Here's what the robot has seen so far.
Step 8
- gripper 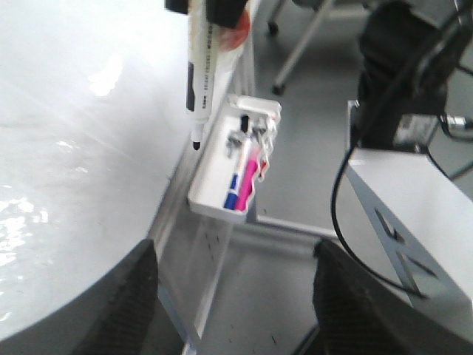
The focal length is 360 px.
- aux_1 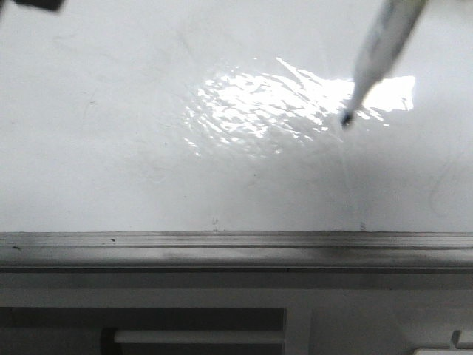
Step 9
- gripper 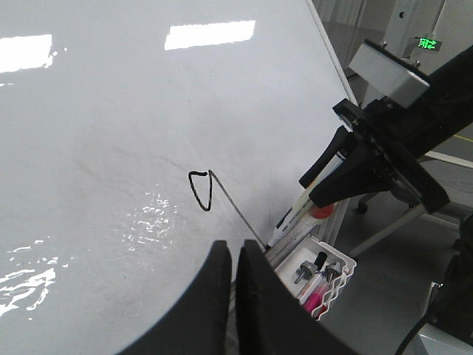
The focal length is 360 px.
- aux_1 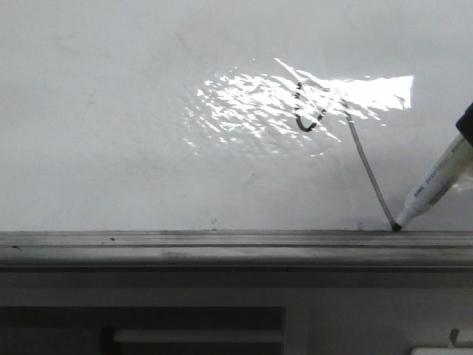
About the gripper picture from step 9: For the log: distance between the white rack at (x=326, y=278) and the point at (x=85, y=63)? roughly 48.7 cm
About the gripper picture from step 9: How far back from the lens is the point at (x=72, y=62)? Maybe 29.0 cm.
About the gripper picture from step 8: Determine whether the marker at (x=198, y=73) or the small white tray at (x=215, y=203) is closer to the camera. The marker is closest.
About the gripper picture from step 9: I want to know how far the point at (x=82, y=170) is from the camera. 27.4 cm.
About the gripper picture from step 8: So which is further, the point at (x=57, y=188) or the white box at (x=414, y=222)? The white box at (x=414, y=222) is the more distant one.
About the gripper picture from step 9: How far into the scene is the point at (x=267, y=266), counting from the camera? Looks like 9.4 cm.
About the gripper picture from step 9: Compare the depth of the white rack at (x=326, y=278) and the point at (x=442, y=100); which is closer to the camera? Going with the point at (x=442, y=100).
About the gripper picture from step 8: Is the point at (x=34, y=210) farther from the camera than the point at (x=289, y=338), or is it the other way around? The point at (x=289, y=338) is further.
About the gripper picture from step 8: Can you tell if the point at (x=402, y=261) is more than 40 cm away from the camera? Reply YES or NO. YES.
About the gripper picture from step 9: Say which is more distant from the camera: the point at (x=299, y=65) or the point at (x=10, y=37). the point at (x=299, y=65)
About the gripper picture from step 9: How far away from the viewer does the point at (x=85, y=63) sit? Estimated at 29.8 cm.
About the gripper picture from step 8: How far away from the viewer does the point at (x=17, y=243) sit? I'd estimate 23.4 cm.
